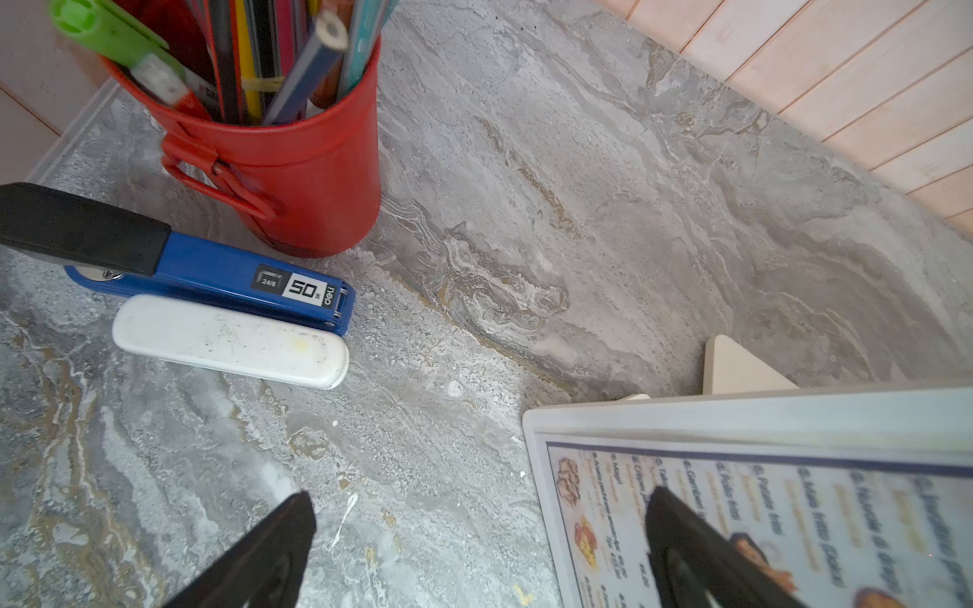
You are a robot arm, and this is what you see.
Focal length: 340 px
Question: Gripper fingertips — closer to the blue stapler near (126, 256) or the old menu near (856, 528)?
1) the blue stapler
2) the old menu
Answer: 2

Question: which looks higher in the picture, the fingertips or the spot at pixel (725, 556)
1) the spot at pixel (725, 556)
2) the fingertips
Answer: 2

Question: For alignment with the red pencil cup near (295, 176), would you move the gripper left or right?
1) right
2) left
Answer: 2

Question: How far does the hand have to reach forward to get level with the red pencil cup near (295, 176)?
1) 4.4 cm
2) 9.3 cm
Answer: 2

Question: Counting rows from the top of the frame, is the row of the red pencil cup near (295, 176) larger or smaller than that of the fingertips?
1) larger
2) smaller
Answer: 2

